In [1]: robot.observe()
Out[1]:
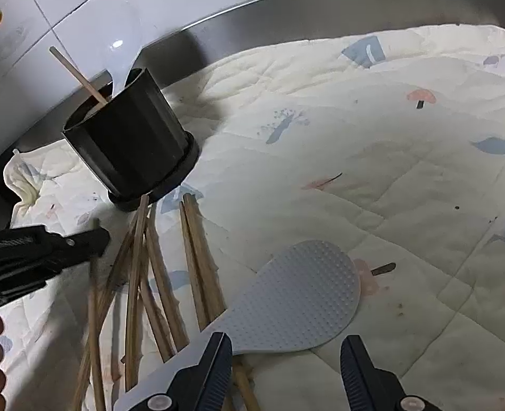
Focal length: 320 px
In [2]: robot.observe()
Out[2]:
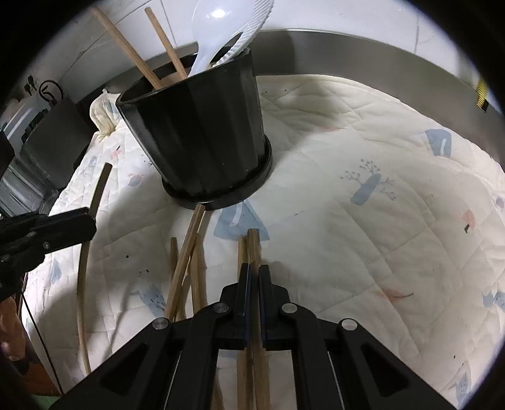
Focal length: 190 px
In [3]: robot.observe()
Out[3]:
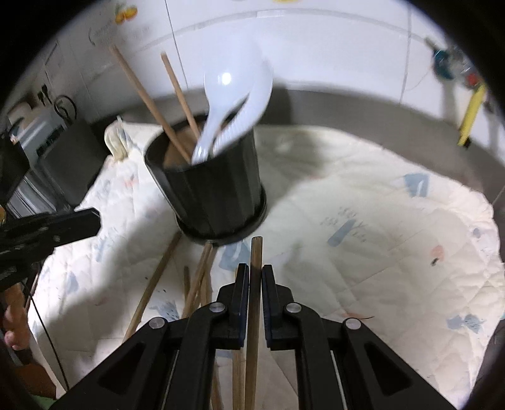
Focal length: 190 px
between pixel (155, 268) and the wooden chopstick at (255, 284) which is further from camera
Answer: pixel (155, 268)
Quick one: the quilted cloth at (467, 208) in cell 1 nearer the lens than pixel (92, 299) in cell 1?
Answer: yes
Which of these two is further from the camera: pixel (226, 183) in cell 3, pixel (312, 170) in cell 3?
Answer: pixel (312, 170) in cell 3
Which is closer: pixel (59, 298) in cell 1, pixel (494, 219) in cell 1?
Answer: pixel (494, 219) in cell 1
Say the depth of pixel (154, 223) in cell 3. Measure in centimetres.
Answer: ~24.1 cm
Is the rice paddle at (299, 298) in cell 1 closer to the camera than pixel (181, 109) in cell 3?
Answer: yes
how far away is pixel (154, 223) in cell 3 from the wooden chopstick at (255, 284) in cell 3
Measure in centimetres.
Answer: ~19.1 cm
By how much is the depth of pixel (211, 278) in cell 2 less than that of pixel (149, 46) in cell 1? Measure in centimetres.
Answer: 23.2 cm
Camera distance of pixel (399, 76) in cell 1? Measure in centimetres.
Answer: ~29.7 cm
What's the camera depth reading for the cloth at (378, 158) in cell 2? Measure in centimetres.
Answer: ~16.3 cm
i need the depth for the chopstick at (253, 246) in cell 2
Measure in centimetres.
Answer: ~14.0 cm
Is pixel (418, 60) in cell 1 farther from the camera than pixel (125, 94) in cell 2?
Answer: yes
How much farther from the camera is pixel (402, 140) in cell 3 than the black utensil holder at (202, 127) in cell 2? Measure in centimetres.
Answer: 9.1 cm
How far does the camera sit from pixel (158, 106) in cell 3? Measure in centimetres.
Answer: ~27.3 cm
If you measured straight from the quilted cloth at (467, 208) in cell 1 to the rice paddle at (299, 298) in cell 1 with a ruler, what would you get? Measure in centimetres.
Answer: ~12.2 cm
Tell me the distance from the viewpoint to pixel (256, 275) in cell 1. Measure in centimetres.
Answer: ~20.2 cm
